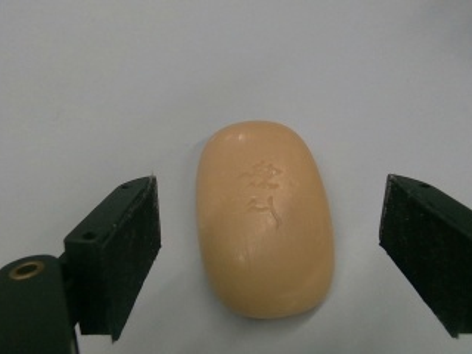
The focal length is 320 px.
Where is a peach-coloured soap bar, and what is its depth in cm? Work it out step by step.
Position in the image: (261, 204)
Endpoints: (255, 121), (273, 317)
Apparent size = √((273 − 255)² + (317 − 121)²) = 197 px
Real size ≈ 8.9 cm
Distance = focal length × real size ÷ apparent size = 320 × 8.9 ÷ 197 = 14.5 cm
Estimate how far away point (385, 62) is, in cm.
20.7
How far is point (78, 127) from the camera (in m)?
0.181
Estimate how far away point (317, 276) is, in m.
0.124
